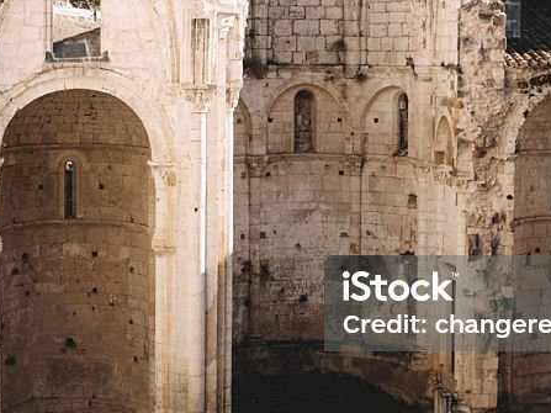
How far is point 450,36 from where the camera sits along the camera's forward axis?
21.5m

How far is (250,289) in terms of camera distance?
2400 cm

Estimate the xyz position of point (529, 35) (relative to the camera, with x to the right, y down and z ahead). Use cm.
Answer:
(418, -283, 2208)

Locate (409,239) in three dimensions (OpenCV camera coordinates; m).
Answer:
(2.34, 0.58, 23.47)

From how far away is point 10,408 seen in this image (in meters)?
20.8

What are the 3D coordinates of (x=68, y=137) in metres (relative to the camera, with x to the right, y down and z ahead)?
(-3.30, -1.10, 21.01)

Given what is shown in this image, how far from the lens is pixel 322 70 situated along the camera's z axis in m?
23.8

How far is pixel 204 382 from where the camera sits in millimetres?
19002

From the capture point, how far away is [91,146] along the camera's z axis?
21.1 metres

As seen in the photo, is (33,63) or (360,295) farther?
(360,295)

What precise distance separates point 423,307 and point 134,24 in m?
7.65

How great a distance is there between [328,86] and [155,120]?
589 cm

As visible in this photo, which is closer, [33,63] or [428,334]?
[33,63]

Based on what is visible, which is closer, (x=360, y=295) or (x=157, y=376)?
(x=157, y=376)

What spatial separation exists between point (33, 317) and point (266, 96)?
582 cm

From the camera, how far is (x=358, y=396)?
2346cm

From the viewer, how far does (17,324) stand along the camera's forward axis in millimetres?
21001

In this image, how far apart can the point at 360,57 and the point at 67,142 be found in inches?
226

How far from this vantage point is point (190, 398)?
19.0 m

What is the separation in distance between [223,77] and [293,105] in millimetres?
5305

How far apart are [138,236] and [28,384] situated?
118 inches
